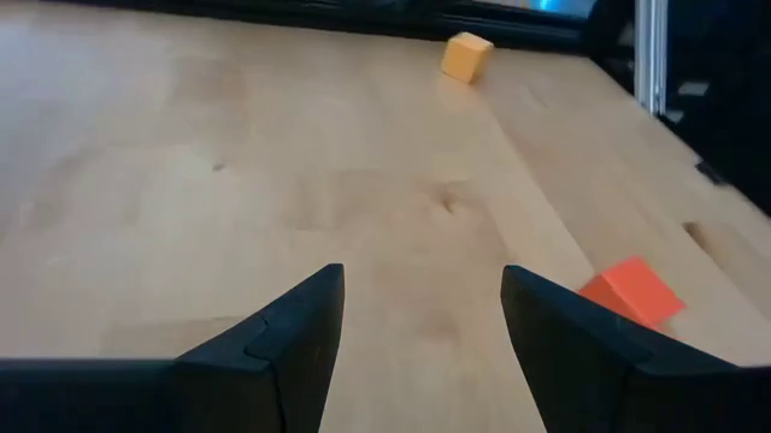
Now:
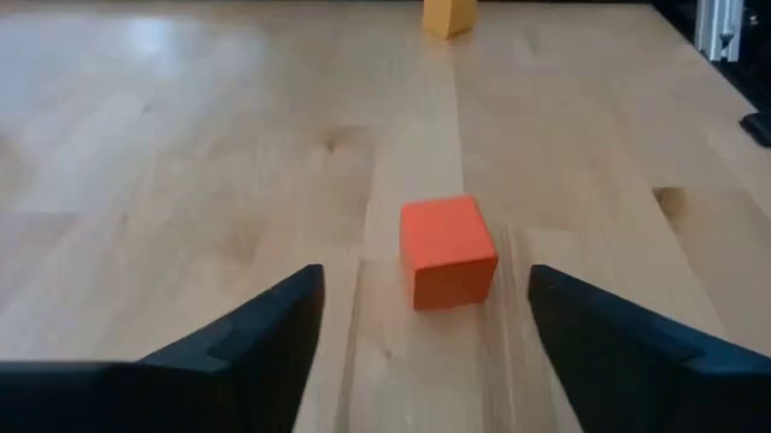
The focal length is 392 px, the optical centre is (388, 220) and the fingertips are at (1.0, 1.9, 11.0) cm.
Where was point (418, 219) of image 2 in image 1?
[625, 284]
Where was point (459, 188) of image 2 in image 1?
[571, 240]
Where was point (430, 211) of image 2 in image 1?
[626, 275]
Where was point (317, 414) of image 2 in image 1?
out of view
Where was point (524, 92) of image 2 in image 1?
[555, 140]
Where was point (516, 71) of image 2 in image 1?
[537, 119]
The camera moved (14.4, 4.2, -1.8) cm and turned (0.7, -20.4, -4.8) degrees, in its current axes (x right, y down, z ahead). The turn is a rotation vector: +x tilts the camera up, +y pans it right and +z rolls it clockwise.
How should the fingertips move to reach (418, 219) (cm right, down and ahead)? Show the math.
In image 1: (625, 284)
Lens distortion: small
Corrected for the turn = (625, 284) rotated by (-0.7, 20.4, 4.8) degrees = (873, 348)
Parallax in x = 873 − 418 = 455 px
Pixels from centre = 873 − 388 = 485 px
Depth = (focal length × move right − pixels from centre × move ahead) ÷ parallax = (392 × 14.4 − 485 × (-1.8)) ÷ 455 = (5644.8 − (-873)) ÷ 455 = 6517.8 ÷ 455 = 14.3 cm
Right of the camera = (x − centre x) × depth ÷ focal length = (418 − 388) × 14.3 ÷ 392 = 1.1 cm
Down from the camera = (y − centre y) × depth ÷ focal length = (219 − 220) × 14.3 ÷ 392 = 0.0 cm
Offset = (right, down, depth) − fingertips = (1.1, 0.0, 14.3) − (1.0, 1.9, 11.0) = (0.1, -1.9, 3.3) cm
Between the fingers? no
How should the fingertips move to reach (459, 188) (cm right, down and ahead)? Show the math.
In image 1: (571, 240)
Lens distortion: small
Corrected for the turn = (571, 240) rotated by (-0.7, 20.4, 4.8) degrees = (782, 278)
Parallax in x = 782 − 459 = 323 px
Pixels from centre = 782 − 388 = 394 px
Depth = (focal length × move right − pixels from centre × move ahead) ÷ parallax = (392 × 14.4 − 394 × (-1.8)) ÷ 323 = (5644.8 − (-709.2)) ÷ 323 = 6354 ÷ 323 = 19.7 cm
Right of the camera = (x − centre x) × depth ÷ focal length = (459 − 388) × 19.7 ÷ 392 = 3.6 cm
Down from the camera = (y − centre y) × depth ÷ focal length = (188 − 220) × 19.7 ÷ 392 = -1.6 cm
Offset = (right, down, depth) − fingertips = (3.6, -1.6, 19.7) − (1.0, 1.9, 11.0) = (2.6, -3.5, 8.7) cm
Between the fingers? no
